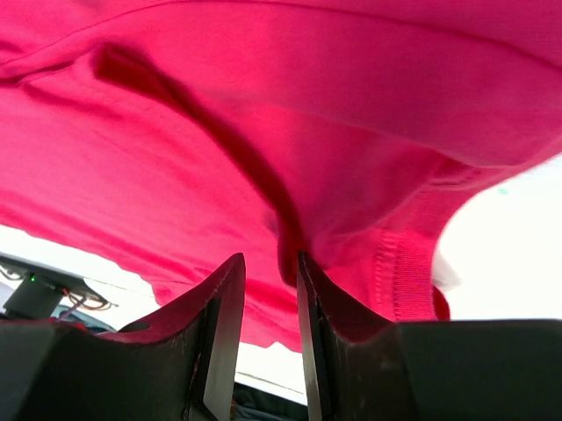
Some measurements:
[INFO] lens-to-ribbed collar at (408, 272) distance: 16.3 centimeters
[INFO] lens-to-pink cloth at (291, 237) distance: 17.4 centimeters
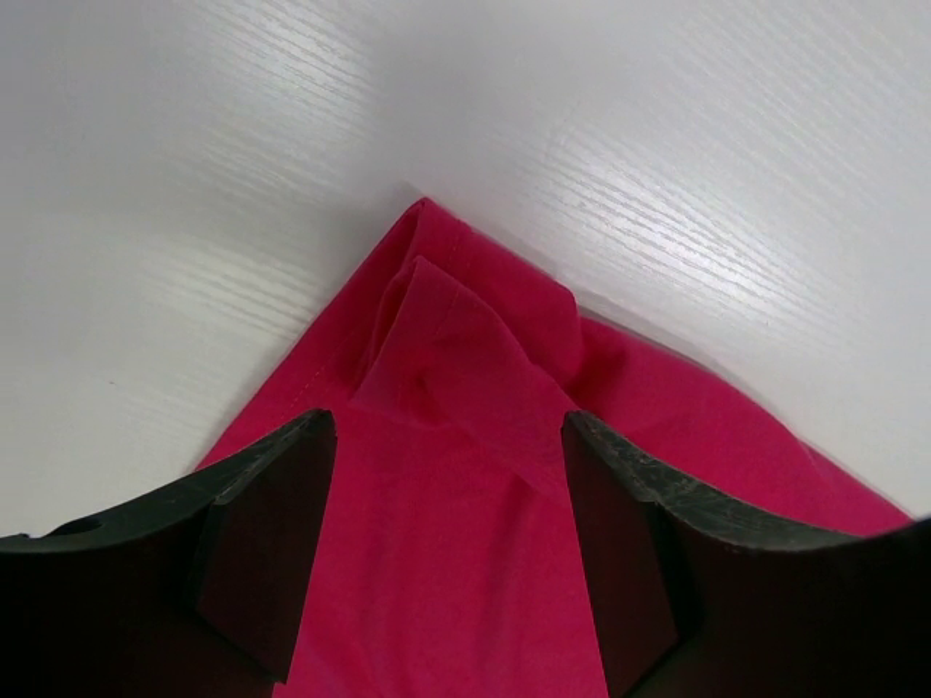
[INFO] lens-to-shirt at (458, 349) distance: 19.5 centimeters
